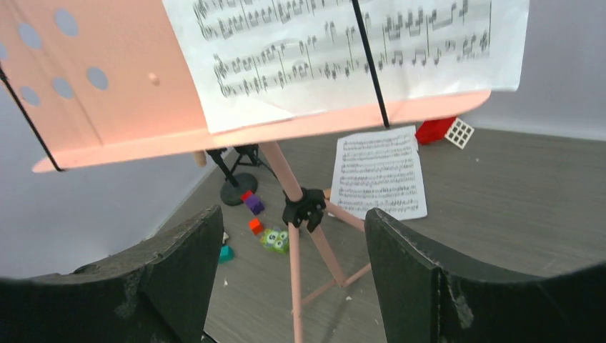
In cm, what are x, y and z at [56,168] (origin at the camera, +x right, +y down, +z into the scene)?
(-21.6, -0.6, 27.1)

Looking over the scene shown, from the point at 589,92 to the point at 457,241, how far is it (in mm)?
391

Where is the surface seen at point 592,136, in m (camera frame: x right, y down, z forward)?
(0.607, -0.081, 0.632)

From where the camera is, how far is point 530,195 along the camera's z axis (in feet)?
1.950

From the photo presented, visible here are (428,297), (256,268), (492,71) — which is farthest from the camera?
(256,268)

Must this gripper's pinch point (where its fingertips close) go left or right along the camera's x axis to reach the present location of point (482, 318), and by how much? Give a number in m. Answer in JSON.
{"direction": "right", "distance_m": 0.036}

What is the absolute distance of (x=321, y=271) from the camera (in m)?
0.634

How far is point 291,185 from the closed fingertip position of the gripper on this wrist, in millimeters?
225

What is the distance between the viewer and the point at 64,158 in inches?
11.70

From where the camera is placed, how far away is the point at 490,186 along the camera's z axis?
0.635 m

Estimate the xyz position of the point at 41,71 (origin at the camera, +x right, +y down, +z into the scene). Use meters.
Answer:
(-0.222, -0.089, 0.263)

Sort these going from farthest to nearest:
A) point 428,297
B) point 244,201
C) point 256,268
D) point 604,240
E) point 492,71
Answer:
1. point 244,201
2. point 256,268
3. point 604,240
4. point 492,71
5. point 428,297

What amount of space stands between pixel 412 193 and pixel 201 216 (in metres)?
0.634

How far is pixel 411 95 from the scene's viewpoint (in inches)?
7.79

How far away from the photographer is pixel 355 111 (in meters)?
0.207

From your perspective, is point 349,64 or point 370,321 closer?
point 349,64

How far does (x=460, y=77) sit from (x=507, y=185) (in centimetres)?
55.4

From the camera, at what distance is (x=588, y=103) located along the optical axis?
0.610 m

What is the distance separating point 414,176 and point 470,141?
0.163 metres

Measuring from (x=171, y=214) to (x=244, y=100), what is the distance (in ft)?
2.585

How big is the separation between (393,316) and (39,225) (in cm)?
89.9

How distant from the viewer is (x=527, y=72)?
2.065 feet

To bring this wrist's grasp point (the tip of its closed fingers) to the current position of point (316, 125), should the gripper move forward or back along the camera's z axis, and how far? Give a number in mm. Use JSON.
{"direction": "forward", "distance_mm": 58}

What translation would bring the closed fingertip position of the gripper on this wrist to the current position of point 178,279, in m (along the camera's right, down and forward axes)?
(-0.034, 0.014, -0.055)

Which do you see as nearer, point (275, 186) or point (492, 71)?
point (492, 71)

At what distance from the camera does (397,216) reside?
2.171ft

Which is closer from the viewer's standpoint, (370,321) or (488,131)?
(370,321)
